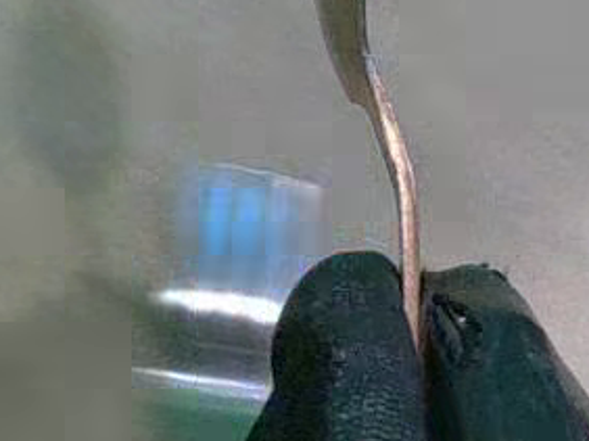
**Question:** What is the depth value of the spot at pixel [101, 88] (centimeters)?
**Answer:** Looks like 22.5 cm.

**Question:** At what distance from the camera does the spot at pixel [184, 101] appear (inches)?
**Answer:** Somewhere near 9.0 in.

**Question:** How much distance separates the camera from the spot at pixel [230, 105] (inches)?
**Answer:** Maybe 9.1 in.

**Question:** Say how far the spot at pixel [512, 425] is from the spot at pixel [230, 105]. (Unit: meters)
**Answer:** Around 0.178 m.

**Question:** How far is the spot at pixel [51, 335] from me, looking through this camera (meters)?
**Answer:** Somewhere near 0.176 m.

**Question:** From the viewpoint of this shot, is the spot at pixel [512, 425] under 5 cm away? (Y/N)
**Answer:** N

